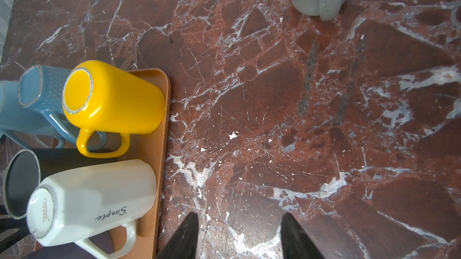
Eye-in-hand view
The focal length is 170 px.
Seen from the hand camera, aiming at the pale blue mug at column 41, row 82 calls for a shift up.
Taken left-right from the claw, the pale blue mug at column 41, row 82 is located 240 mm to the left.
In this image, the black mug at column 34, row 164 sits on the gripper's left.
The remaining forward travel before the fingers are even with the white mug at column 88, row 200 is 68 mm.
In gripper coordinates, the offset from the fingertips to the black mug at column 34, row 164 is 246 mm to the left, 49 mm down and 107 mm forward.
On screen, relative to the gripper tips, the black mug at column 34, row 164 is higher.
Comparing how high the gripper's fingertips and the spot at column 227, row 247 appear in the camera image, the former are higher.
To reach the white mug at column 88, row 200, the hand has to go left.
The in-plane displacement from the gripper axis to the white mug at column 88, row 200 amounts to 156 mm to the left and 63 mm down.
